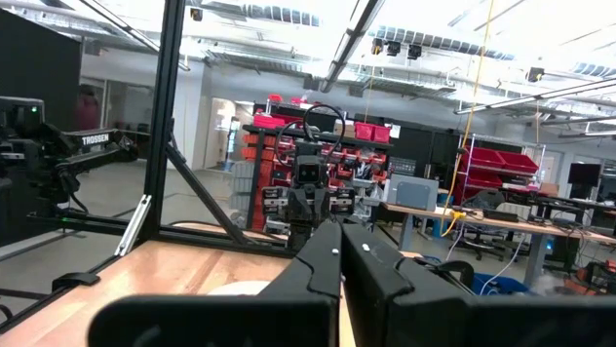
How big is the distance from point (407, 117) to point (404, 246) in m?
2.736

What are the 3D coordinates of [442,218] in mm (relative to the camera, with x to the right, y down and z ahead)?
(986, 332, 2291)

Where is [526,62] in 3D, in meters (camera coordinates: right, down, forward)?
(2.871, -1.452, 4.097)

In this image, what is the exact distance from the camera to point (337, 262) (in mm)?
73

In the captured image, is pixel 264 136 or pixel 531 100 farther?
pixel 531 100

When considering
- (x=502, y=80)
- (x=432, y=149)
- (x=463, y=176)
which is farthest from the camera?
(x=502, y=80)

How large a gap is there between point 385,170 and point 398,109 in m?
2.767

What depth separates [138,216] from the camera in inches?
27.70

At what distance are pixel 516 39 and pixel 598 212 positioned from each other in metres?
2.200

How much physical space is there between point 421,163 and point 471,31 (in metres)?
1.687

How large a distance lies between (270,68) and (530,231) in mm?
4010

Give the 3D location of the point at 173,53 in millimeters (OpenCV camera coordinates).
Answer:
(-311, -279, 731)

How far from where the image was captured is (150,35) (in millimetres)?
4669

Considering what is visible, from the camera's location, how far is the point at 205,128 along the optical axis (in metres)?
4.921

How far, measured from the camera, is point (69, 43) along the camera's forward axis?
2672 millimetres

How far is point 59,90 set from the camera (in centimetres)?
257.2

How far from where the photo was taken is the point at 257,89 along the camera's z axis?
5.000 metres

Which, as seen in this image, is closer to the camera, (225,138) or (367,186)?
(367,186)

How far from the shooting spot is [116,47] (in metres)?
4.752

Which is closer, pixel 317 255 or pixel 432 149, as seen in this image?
pixel 317 255

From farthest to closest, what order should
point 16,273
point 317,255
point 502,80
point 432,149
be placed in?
point 502,80 > point 432,149 > point 16,273 > point 317,255

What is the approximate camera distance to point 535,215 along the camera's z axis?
2957 mm

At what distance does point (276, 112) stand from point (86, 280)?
3004mm
